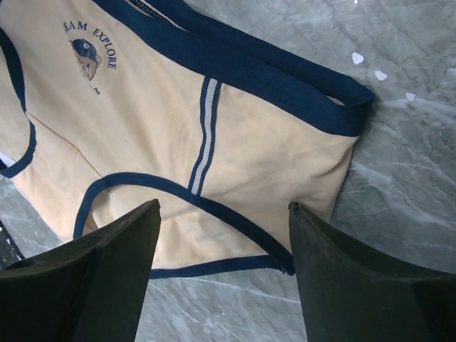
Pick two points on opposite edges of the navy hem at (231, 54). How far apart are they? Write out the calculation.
True size ~ 2.3 cm
Edges: (220, 81), (242, 32)
Size in pixels = sqrt((242 - 220)**2 + (81 - 32)**2) = 54 px
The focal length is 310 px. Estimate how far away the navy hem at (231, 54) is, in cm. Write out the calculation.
Depth = focal length * true size / size in pixels = 310 * 2.3 / 54 = 13.2 cm
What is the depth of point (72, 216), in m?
0.229
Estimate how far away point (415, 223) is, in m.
0.129
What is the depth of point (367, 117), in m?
0.122
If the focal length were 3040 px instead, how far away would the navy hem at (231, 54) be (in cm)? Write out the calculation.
Depth = focal length * true size / size in pixels = 3040 * 2.3 / 54 = 129.5 cm
